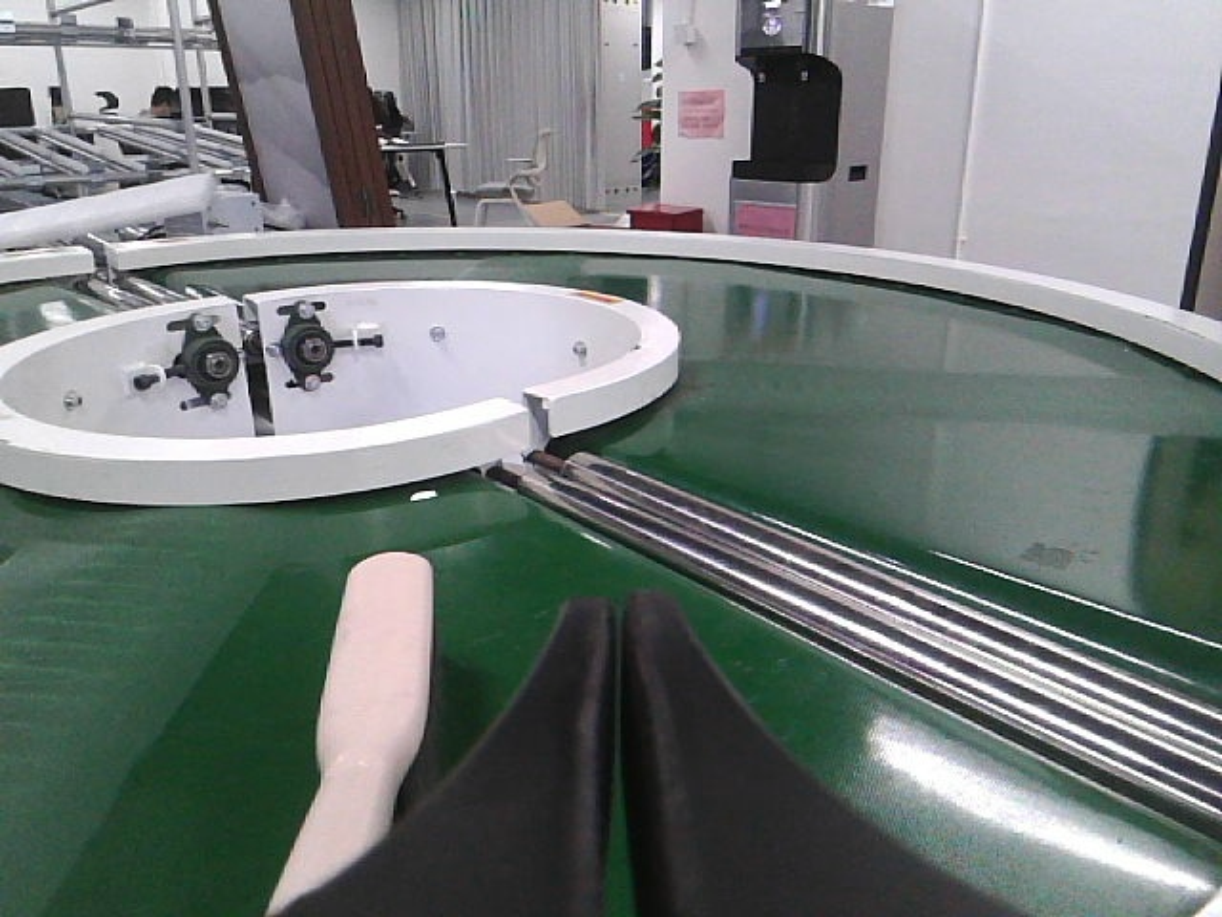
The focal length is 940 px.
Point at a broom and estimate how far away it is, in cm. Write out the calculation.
Position in the image: (377, 686)
Edges: (315, 726), (419, 751)
Apparent size = √((419 - 315)² + (751 - 726)²) = 107 px
Physical size ≈ 3.7 cm
Distance = focal length · physical size / apparent size = 940 · 3.7 / 107 = 32.5 cm
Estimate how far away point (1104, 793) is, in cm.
36.0
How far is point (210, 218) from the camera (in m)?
1.91
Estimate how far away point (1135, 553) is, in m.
0.54
